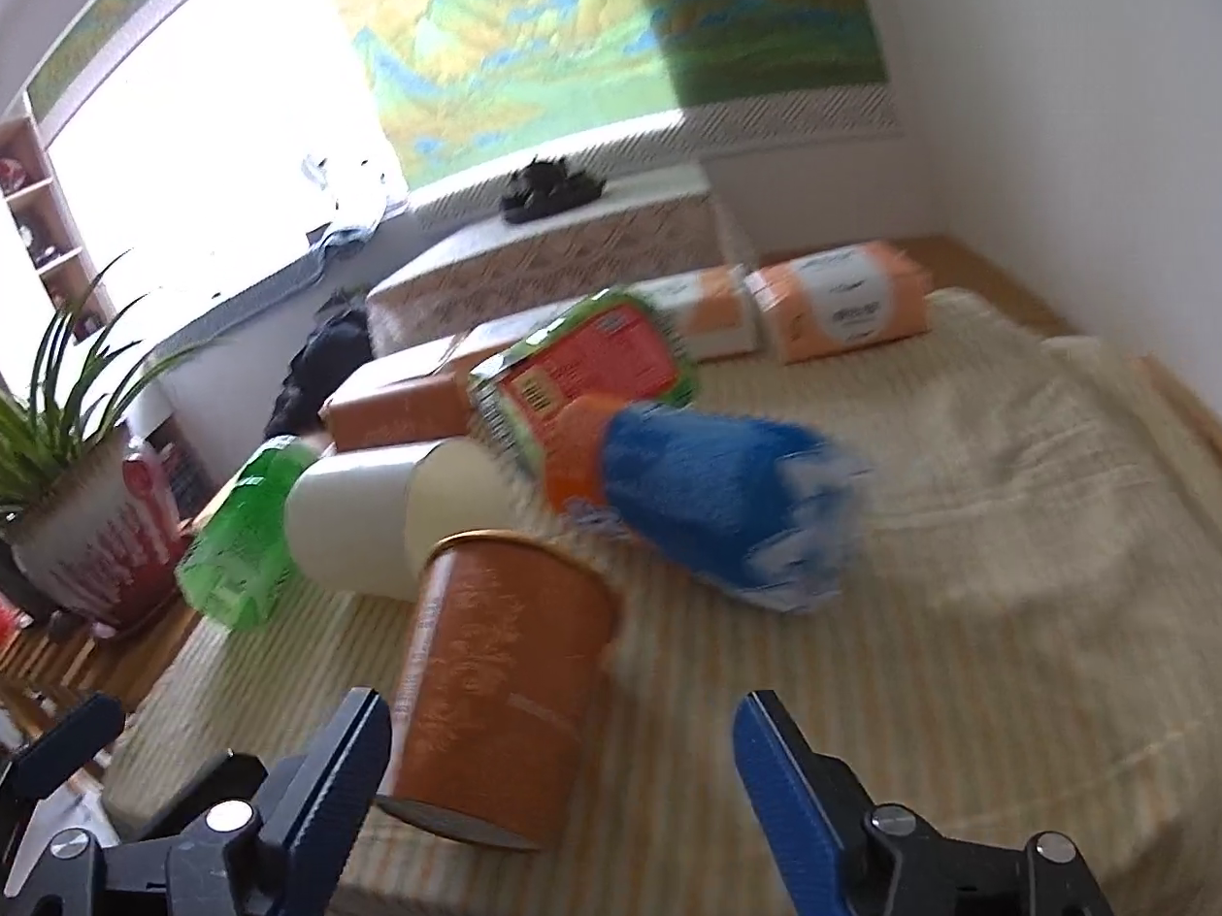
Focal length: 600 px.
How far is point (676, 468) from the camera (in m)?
0.208
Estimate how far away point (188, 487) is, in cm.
241.7
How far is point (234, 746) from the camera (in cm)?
25.2
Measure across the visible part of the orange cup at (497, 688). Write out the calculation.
Physical span ≈ 5.9 cm
Opposite edges: (402, 667), (590, 710)
Span in pixels = √((590 − 402)² + (710 − 667)²) = 193 px
